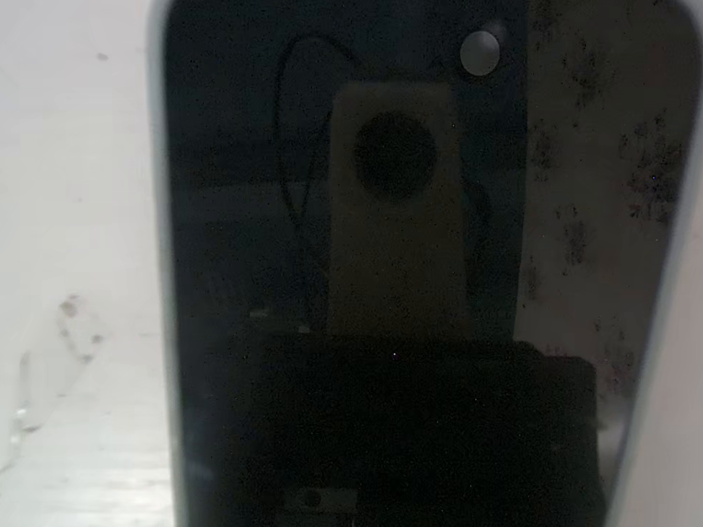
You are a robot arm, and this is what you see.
> Estimate how far the spot at (37, 142) lies from the spot at (90, 394) in the physical scene.
4.8 cm.
> Where along the depth axis is the spot at (90, 394), counting from the camera?
10.6 cm.
> The spot at (125, 227) is how far from the camera?
9.7 cm.
> How far away does the spot at (42, 337) sit from the point where this was shot?
10.4 cm.
> The spot at (24, 336) further away than the spot at (693, 231)? Yes or no?
Yes.
> Estimate depth: the spot at (36, 158).
9.7 cm.
